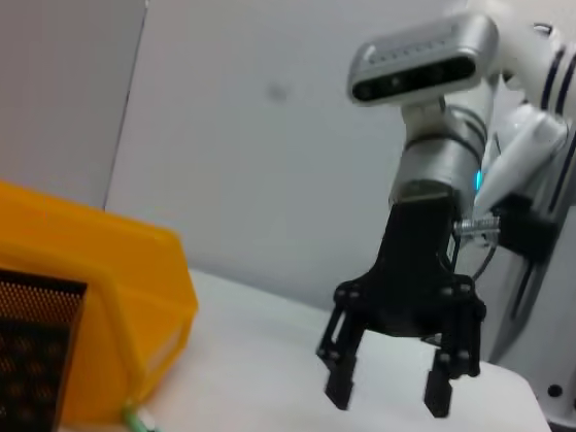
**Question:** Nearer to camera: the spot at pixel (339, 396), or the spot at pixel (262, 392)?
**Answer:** the spot at pixel (339, 396)

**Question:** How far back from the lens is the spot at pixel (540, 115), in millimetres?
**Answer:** 1839 mm

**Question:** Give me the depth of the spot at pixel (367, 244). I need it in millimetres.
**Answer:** 852 mm

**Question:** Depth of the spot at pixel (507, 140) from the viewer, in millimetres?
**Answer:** 1957 mm

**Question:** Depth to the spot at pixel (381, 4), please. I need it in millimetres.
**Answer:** 803 mm

